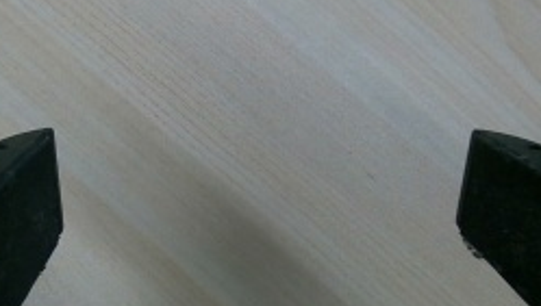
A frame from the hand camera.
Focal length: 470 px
The surface at (35, 187) — depth? A rough figure will do.
Approx. 82 mm

Where along the depth axis is the surface at (183, 157), counting from the camera? A rough figure will do.
Approx. 154 mm

How far is it from the surface at (183, 157) over to the surface at (3, 239)? A rough figure will do.
Approx. 85 mm

Find the depth of the surface at (64, 96). A rough figure will do.
Approx. 149 mm

